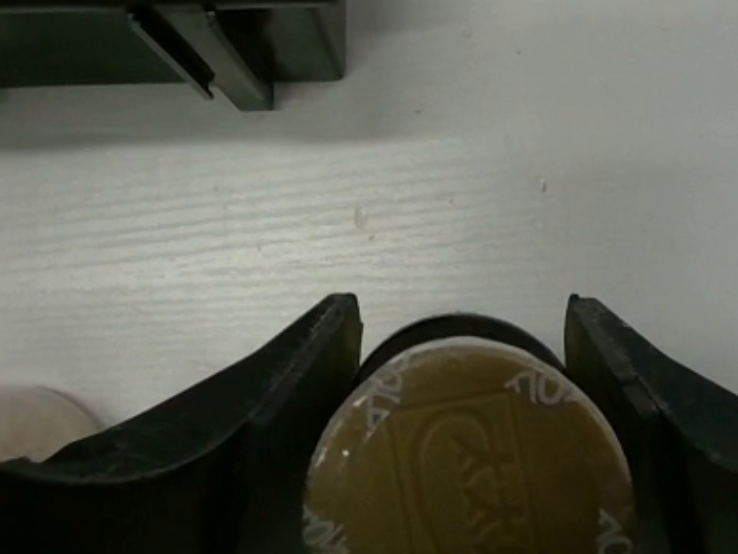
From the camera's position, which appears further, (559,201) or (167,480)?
(559,201)

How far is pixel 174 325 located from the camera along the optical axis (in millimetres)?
220

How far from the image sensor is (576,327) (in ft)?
0.425

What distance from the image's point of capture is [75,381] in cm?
22.2

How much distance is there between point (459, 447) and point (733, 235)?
165 mm

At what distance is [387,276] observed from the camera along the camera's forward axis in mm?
215

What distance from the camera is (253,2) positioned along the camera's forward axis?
149 mm

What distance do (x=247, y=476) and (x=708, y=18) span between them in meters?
0.199

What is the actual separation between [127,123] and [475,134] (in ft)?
0.336

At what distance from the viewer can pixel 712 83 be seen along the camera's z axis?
21.0cm

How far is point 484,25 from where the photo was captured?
21.9cm

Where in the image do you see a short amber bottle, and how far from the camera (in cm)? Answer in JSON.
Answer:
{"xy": [467, 509], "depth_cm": 7.3}

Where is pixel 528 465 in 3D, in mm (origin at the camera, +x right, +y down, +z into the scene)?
(15, 18, 73)

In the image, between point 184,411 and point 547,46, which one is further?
point 547,46

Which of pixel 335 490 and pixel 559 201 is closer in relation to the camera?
pixel 335 490

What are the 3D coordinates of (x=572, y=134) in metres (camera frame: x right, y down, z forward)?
(0.059, -0.042, 0.213)

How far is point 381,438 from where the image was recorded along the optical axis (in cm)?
7.4
